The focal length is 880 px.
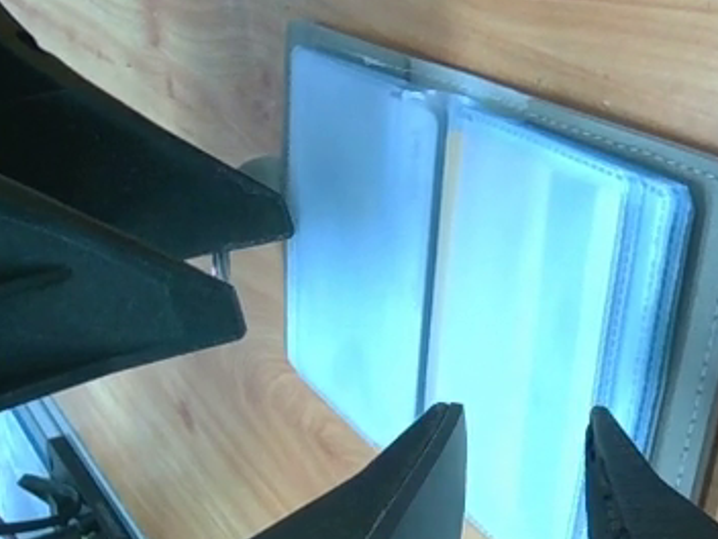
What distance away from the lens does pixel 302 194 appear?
0.842ft

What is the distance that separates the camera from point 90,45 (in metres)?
0.42

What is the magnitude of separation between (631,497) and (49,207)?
0.459ft

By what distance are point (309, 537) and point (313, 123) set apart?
0.554 feet

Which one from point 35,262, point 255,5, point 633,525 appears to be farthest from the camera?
point 255,5

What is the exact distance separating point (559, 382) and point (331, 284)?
3.66 inches

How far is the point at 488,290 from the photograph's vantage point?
7.48 inches

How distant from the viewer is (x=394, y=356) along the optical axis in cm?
23.0

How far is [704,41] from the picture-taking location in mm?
144

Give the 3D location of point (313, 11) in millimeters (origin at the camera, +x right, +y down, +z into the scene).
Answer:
(-11, -71, 254)

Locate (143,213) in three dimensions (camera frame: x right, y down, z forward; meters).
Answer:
(-0.056, -0.015, 0.257)

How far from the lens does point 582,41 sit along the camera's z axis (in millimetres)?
168

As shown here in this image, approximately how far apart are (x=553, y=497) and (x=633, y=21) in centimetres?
9.9

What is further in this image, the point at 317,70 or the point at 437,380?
the point at 317,70

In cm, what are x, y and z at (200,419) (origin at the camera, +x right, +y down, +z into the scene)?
(-6.4, 6.4, 39.2)

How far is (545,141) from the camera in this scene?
16.8cm

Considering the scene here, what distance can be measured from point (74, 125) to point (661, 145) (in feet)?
0.53

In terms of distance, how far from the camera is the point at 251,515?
1.186 feet

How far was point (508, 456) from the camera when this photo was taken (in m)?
0.19

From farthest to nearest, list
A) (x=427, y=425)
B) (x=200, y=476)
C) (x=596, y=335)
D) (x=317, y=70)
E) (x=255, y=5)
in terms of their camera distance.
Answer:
(x=200, y=476), (x=255, y=5), (x=317, y=70), (x=596, y=335), (x=427, y=425)

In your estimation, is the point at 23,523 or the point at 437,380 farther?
the point at 23,523

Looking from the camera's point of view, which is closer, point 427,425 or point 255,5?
point 427,425

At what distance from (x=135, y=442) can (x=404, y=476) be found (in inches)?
15.52
